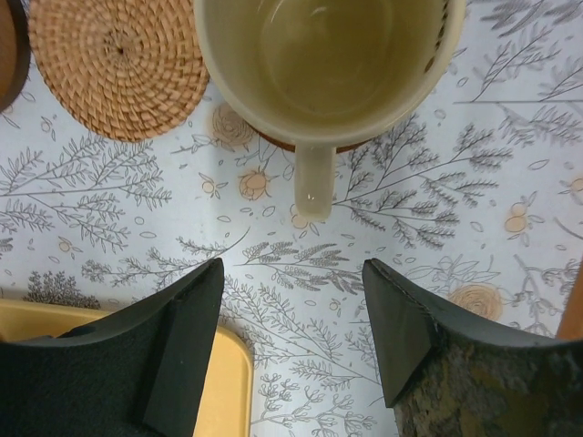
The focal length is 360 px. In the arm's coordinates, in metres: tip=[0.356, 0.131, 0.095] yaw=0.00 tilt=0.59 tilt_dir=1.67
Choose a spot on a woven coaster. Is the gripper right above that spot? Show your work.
Woven coaster: at (120, 61)
Going straight down, the gripper lands at: (303, 213)
Gap right in the picture ≈ -0.106 m
Gap up in the picture ≈ 0.093 m
Picture right, in the arm's axes = (cos(yaw), sin(yaw)) = (cos(0.00), sin(0.00)) = (1.000, 0.000)
Picture up, in the arm's axes = (-sin(yaw), cos(yaw)) = (0.000, 1.000)
Move = gap right × picture right + gap up × picture up = -0.106 × (1.000, 0.000) + 0.093 × (0.000, 1.000) = (-0.106, 0.093) m
Goal = tip + move = (0.356, 0.131) + (-0.106, 0.093) = (0.250, 0.224) m
Length of the move = √((-0.106)² + 0.093²) = 0.141 m
Lined up (within 0.02 m)? 0.141 ≥ 0.02, so no
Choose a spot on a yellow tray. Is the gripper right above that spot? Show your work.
Yellow tray: at (225, 402)
Going straight down, the gripper lands at: (303, 213)
Gap right in the picture ≈ -0.063 m
Gap up in the picture ≈ -0.158 m
Picture right, in the arm's axes = (cos(yaw), sin(yaw)) = (cos(0.00), sin(0.00)) = (1.000, 0.000)
Picture up, in the arm's axes = (-sin(yaw), cos(yaw)) = (0.000, 1.000)
Move = gap right × picture right + gap up × picture up = -0.063 × (1.000, 0.000) + (-0.158) × (0.000, 1.000) = (-0.063, -0.158) m
Goal = tip + move = (0.356, 0.131) + (-0.063, -0.158) = (0.293, -0.027) m
Length of the move = √((-0.063)² + (-0.158)²) = 0.170 m
Lined up (within 0.02 m)? 0.170 ≥ 0.02, so no
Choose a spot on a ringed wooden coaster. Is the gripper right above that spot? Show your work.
Ringed wooden coaster: at (15, 50)
Going straight down, the gripper lands at: (303, 213)
Gap right in the picture ≈ -0.165 m
Gap up in the picture ≈ 0.099 m
Picture right, in the arm's axes = (cos(yaw), sin(yaw)) = (cos(0.00), sin(0.00)) = (1.000, 0.000)
Picture up, in the arm's axes = (-sin(yaw), cos(yaw)) = (0.000, 1.000)
Move = gap right × picture right + gap up × picture up = -0.165 × (1.000, 0.000) + 0.099 × (0.000, 1.000) = (-0.165, 0.099) m
Goal = tip + move = (0.356, 0.131) + (-0.165, 0.099) = (0.191, 0.230) m
Length of the move = √((-0.165)² + 0.099²) = 0.192 m
Lined up (within 0.02 m)? 0.192 ≥ 0.02, so no
